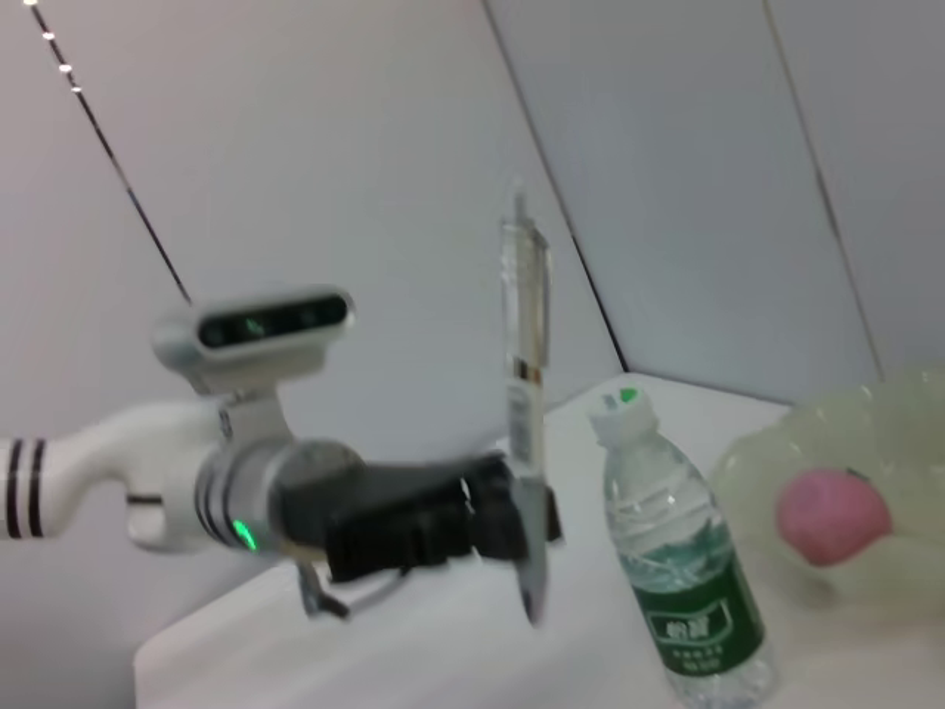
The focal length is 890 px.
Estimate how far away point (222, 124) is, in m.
0.870
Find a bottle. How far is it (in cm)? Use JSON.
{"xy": [668, 528], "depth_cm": 45.3}
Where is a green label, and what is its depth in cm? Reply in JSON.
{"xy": [706, 628], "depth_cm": 46.1}
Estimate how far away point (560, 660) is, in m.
0.583
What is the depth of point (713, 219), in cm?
77.1
